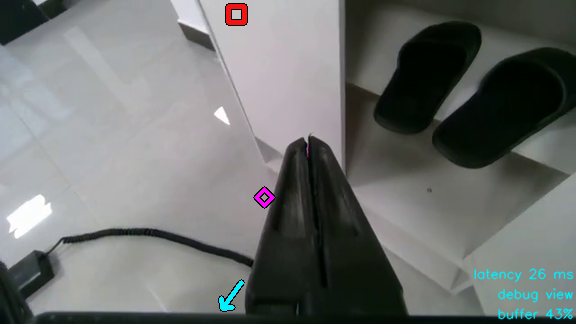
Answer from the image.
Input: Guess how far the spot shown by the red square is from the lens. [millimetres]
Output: 382
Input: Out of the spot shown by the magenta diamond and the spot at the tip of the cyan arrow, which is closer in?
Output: spot at the tip of the cyan arrow
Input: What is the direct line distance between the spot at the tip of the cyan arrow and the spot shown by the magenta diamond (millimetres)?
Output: 266
